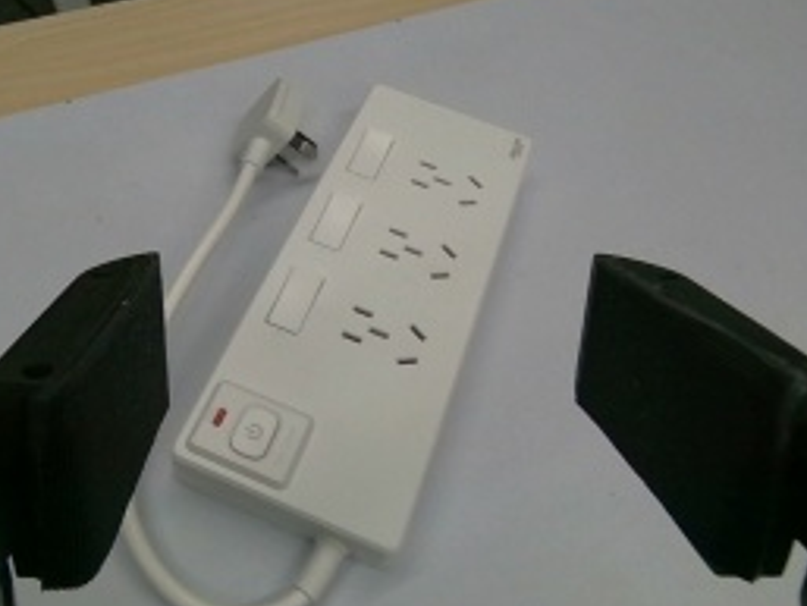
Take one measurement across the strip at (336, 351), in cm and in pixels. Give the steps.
True size ~ 8.5 cm
Edges: (244, 318), (450, 393)
Size in pixels = sqrt((450 - 244)**2 + (393 - 318)**2) = 219 px
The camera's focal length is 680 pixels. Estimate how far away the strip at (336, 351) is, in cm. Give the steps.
Depth = focal length * true size / size in pixels = 680 * 8.5 / 219 = 26.4 cm
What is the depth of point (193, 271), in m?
0.271
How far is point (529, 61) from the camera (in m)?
0.409
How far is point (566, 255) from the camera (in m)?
0.332
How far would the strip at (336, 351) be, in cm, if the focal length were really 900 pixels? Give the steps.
Depth = focal length * true size / size in pixels = 900 * 8.5 / 219 = 34.9 cm
